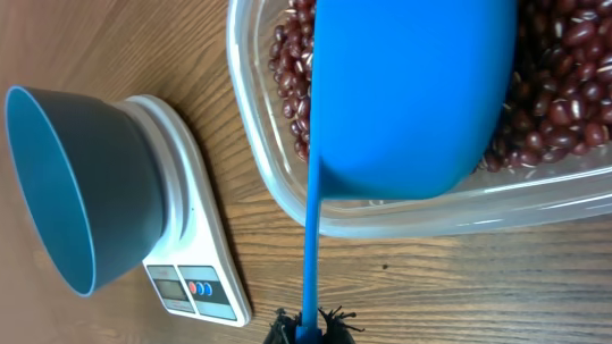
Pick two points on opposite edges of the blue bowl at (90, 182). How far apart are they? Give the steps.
True size ≈ 13.7 cm
Opposite edges: (56, 92), (124, 271)
Size in pixels = sqrt((124 - 56)^2 + (271 - 92)^2) = 191 px
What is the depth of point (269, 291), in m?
0.308
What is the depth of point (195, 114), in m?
0.311
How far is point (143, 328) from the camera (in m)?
0.524
